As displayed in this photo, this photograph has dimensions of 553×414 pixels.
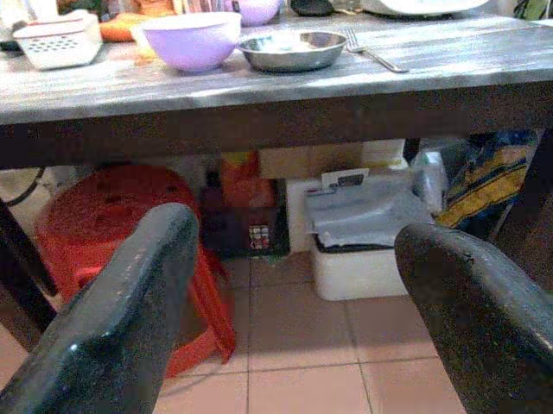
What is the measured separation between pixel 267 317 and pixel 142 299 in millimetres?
983

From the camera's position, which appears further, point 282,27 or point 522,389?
point 282,27

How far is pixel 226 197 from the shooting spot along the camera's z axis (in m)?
1.112

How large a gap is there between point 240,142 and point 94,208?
15.72 inches

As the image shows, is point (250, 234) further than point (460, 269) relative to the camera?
Yes

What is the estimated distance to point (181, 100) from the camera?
0.417 meters

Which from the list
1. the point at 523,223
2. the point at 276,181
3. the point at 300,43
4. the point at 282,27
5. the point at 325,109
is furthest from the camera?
the point at 276,181

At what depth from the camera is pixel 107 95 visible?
441 millimetres

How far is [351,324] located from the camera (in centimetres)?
96.5

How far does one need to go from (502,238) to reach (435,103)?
0.423 meters

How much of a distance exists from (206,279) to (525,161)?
2.602ft

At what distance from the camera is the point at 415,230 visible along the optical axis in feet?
0.321

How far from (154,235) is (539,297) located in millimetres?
77

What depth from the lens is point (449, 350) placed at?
0.259ft

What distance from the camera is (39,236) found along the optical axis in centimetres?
65.5

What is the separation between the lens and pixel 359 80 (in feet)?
1.399

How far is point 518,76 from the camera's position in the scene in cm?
41.7

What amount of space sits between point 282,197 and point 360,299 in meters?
0.389

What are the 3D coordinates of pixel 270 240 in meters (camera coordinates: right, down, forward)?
(-0.034, 0.110, 1.191)

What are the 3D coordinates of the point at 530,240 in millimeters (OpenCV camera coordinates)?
(446, 57, 621)

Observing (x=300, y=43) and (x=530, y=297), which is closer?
(x=530, y=297)

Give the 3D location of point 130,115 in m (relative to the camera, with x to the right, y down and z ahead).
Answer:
(-0.179, -0.112, 0.420)

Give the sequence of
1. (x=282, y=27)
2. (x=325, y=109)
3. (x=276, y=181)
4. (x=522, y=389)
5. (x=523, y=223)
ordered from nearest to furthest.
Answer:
(x=522, y=389) < (x=325, y=109) < (x=523, y=223) < (x=282, y=27) < (x=276, y=181)
